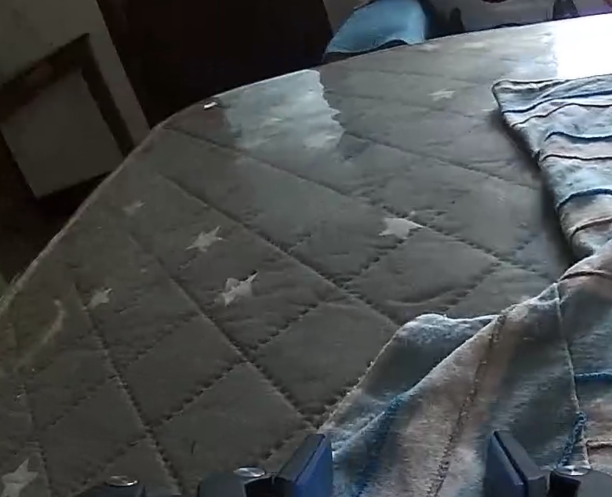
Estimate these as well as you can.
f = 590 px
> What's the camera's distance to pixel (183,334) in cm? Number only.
29.1
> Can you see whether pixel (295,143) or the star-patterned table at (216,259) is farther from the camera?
pixel (295,143)
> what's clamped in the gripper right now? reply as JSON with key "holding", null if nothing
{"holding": null}
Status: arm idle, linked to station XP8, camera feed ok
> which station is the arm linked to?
Station XP8
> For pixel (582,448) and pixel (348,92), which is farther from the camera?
pixel (348,92)
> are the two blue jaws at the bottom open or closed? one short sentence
The jaws are open.
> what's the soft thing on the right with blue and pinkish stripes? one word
Cloth
